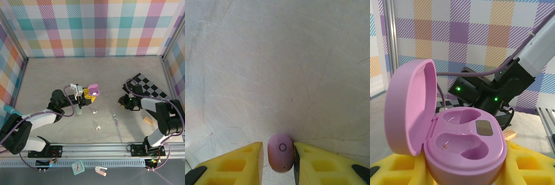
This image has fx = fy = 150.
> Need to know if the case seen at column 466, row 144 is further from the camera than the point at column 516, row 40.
No
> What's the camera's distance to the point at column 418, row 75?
8.9 centimeters
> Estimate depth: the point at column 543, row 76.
65.1 centimeters
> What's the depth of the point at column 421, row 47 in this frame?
75.0 centimeters
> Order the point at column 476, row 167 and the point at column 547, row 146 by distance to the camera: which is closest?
The point at column 476, row 167
